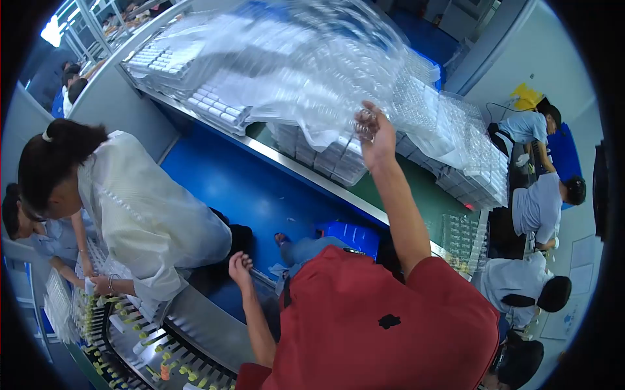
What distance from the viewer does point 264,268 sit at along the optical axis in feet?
4.561

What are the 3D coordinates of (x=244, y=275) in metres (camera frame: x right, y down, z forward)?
(-0.176, 0.251, 0.538)

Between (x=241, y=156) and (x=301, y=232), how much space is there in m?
0.734

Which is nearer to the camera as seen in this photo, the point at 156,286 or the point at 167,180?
the point at 156,286

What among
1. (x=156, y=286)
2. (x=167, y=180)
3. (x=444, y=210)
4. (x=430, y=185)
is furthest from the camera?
(x=430, y=185)

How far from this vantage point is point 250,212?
1.477m

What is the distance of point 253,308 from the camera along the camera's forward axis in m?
0.484

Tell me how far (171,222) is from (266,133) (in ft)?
1.791

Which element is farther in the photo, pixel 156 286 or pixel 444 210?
pixel 444 210

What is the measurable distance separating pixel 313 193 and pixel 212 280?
3.113ft

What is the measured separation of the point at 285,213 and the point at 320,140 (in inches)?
40.82

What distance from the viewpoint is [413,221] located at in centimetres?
34.7

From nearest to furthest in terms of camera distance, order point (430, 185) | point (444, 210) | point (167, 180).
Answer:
1. point (167, 180)
2. point (444, 210)
3. point (430, 185)

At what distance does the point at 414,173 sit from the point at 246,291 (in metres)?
0.902

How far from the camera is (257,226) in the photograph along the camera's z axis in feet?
4.764

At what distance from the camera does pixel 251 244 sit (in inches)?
54.19

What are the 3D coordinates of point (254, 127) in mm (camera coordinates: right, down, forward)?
(-219, -279, 826)

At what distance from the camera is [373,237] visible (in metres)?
0.905

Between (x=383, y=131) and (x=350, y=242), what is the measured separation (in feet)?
2.160

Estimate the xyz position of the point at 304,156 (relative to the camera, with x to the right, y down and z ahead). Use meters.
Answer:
(0.003, -0.134, 0.763)

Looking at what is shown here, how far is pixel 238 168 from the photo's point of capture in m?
1.458

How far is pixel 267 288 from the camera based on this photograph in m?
1.323

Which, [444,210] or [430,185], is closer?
[444,210]
